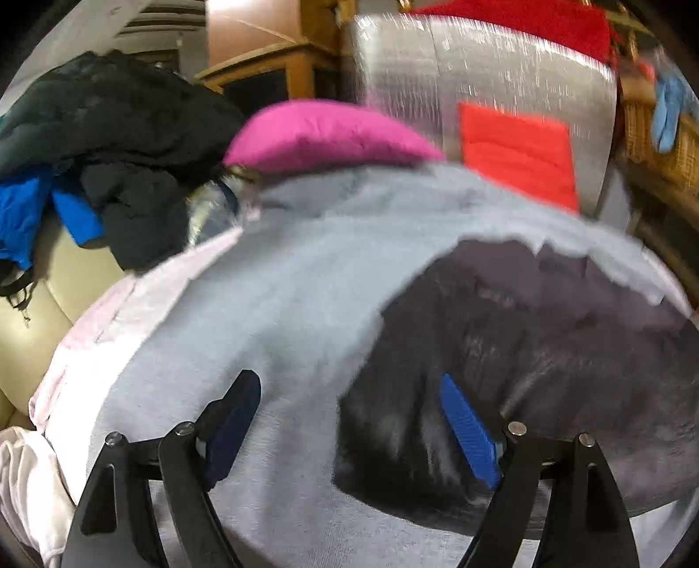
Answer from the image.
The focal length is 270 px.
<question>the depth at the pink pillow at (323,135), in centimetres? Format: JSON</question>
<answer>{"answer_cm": 41.0}</answer>
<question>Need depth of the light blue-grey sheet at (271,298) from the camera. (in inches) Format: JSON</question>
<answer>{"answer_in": 11.8}</answer>
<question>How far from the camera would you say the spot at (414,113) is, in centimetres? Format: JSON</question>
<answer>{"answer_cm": 79.4}</answer>
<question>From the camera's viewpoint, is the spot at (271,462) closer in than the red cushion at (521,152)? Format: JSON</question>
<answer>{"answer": true}</answer>
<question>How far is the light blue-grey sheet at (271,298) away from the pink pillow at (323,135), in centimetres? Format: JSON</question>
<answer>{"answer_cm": 29.5}</answer>
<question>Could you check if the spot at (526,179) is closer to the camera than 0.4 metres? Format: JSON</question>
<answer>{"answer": false}</answer>
